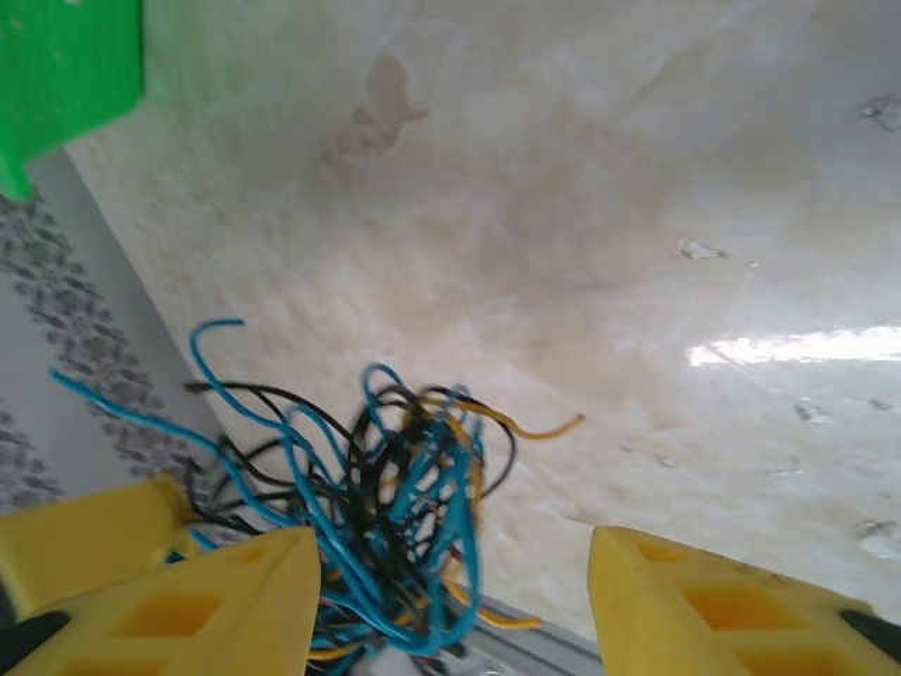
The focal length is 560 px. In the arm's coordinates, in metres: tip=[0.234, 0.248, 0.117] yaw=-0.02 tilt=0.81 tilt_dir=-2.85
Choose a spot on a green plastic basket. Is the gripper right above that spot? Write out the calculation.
Green plastic basket: pixel (71, 52)
Where the gripper would land: (723, 299)
Gap right in the picture ≈ -0.325 m
Gap up in the picture ≈ 0.029 m
Picture right, in the arm's axes = (cos(yaw), sin(yaw)) = (cos(-0.02), sin(-0.02)) = (1.000, -0.020)
Picture up, in the arm's axes = (-sin(yaw), cos(yaw)) = (0.020, 1.000)
Move = gap right * picture right + gap up * picture up = -0.325 * (1.000, -0.020) + 0.029 * (0.020, 1.000) = (-0.324, 0.036) m
Goal = tip + move = (0.234, 0.248) + (-0.324, 0.036) = (-0.090, 0.284) m
Distance to move = sqrt((-0.324)^2 + 0.036^2) = 0.326 m
Lined up (within 0.02 m)? 0.326 >= 0.02, so no
